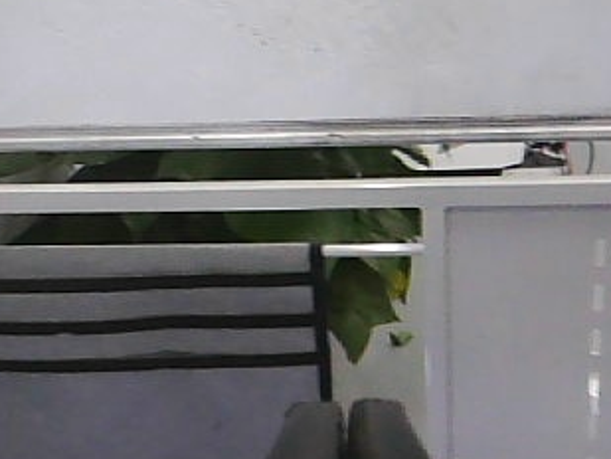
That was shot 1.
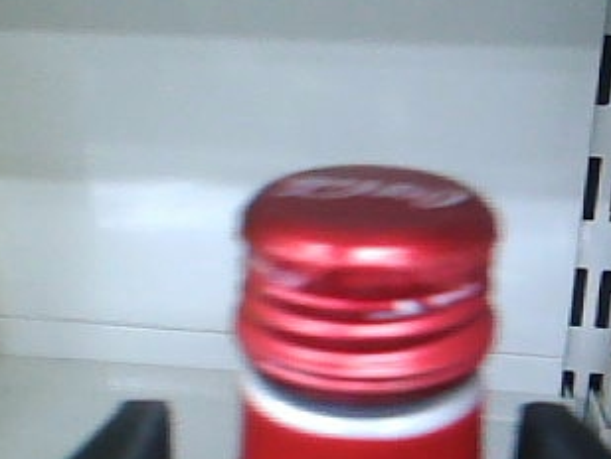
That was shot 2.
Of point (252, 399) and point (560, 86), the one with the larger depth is point (560, 86).
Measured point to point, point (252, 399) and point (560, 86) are 30.6 cm apart.
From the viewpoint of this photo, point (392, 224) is 9.0 cm away.
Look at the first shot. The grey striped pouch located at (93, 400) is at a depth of 89.3 cm.
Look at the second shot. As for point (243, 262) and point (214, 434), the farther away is point (214, 434).
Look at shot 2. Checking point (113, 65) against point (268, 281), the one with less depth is point (268, 281).
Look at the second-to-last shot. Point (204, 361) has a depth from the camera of 87.2 cm.
